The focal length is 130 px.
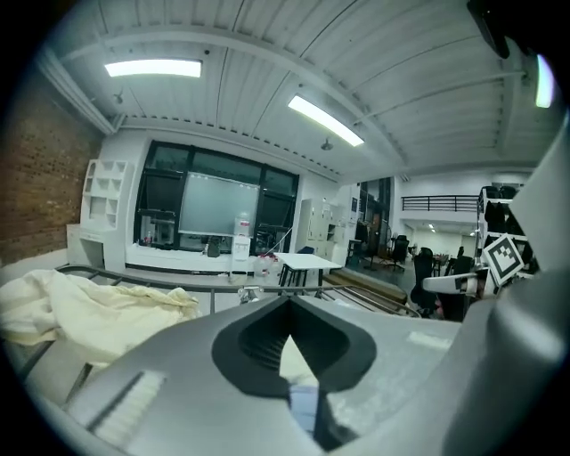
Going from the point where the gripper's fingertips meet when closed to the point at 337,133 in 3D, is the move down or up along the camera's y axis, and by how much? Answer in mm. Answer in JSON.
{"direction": "up", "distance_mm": 1360}

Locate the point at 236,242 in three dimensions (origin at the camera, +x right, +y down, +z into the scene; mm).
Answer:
(-877, 218, 2271)

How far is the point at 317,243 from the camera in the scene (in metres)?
2.946

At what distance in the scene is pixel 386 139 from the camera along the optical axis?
4.981 feet

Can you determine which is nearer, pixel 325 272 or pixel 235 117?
pixel 235 117

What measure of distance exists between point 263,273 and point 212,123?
119.79 inches

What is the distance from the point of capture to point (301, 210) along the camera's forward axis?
3140 millimetres

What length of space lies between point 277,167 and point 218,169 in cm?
138.1

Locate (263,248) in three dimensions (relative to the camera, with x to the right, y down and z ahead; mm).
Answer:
(-557, 448, 3176)

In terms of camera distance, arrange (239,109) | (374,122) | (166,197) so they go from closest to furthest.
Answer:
(374,122)
(239,109)
(166,197)

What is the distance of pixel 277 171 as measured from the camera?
319.5 centimetres

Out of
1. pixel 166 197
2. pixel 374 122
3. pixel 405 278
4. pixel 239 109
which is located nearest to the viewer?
pixel 374 122

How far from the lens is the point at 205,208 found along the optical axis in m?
2.505

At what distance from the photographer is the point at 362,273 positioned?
2.888 m

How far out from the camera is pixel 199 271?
86.51 inches

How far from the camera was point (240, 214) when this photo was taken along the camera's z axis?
7.763 ft

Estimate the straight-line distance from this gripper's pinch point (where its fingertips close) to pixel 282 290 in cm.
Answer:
43.5

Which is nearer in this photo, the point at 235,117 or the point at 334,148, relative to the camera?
the point at 235,117

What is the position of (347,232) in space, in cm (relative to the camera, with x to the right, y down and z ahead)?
(158.2, 6.6, 328.0)

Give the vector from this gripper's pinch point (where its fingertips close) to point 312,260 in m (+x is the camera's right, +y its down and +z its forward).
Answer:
(0.336, 0.350, 1.638)

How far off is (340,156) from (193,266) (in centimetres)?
376.5

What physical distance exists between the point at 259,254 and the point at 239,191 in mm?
1529

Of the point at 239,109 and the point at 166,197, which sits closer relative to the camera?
the point at 239,109

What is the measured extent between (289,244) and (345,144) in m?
2.577

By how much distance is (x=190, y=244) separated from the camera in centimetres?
243.0

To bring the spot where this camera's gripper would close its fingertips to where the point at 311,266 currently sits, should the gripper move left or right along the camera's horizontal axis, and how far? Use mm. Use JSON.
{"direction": "right", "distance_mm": 269}

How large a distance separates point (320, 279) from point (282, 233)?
75.82 inches
